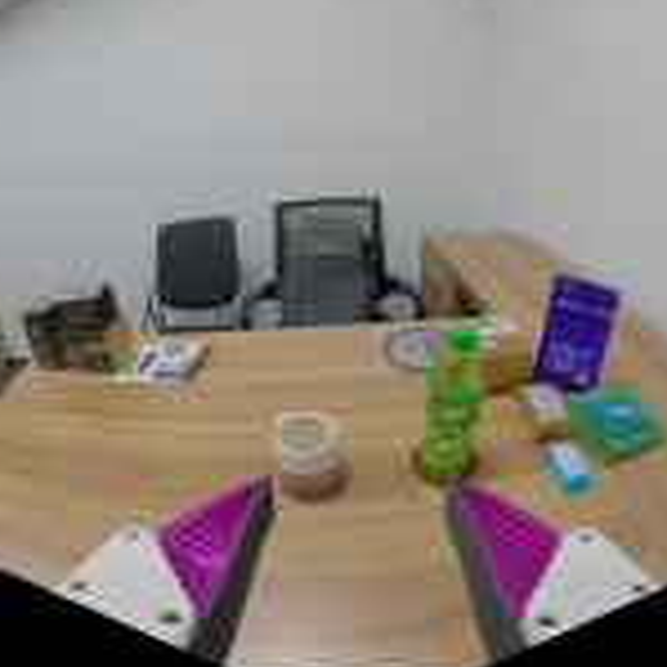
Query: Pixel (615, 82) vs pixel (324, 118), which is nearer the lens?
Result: pixel (615, 82)
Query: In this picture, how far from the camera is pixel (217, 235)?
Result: approximately 137.9 centimeters
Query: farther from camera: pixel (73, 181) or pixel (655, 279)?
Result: pixel (73, 181)
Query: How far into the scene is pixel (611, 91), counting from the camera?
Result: approximately 56.3 centimeters
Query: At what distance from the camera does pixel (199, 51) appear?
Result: approximately 114.1 centimeters
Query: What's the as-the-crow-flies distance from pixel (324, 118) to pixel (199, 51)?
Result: approximately 59.2 centimeters
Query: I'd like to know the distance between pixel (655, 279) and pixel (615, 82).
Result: approximately 44.7 centimeters
